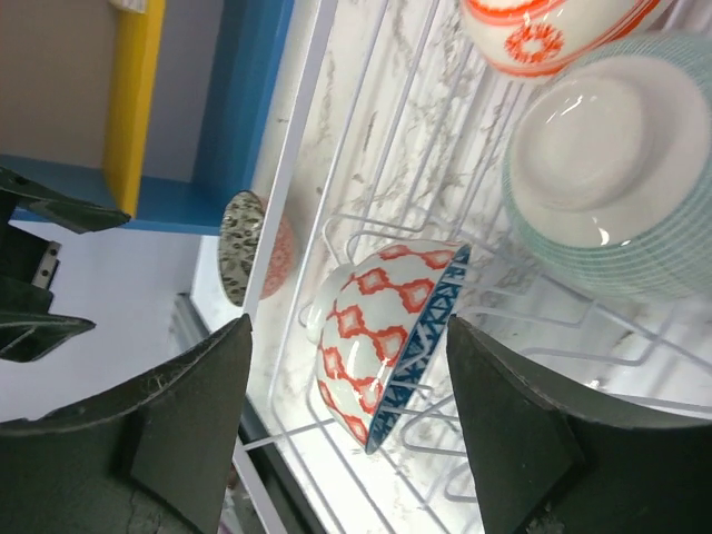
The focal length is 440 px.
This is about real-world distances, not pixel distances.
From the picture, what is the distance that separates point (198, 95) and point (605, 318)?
0.645m

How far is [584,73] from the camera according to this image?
158 millimetres

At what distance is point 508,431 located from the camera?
9.1 cm

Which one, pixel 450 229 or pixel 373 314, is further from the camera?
pixel 450 229

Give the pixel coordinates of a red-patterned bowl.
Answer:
(384, 340)

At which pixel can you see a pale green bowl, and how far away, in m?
[606, 167], 0.149 m

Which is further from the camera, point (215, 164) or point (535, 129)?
point (215, 164)

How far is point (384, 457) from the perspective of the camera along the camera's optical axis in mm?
346

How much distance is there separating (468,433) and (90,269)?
725mm

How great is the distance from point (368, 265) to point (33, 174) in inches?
21.17

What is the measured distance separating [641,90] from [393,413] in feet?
0.511

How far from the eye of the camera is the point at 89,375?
765mm

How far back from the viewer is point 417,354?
180 mm

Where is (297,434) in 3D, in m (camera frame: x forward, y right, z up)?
(0.450, -0.059, -0.173)

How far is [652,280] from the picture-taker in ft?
0.522

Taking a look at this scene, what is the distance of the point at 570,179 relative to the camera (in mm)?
158

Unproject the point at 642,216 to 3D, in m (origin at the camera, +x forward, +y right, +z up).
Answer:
(0.147, 0.098, 0.018)

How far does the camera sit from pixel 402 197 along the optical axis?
1.111 feet

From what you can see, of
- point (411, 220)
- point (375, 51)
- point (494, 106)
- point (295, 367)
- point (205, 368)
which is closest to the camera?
point (205, 368)
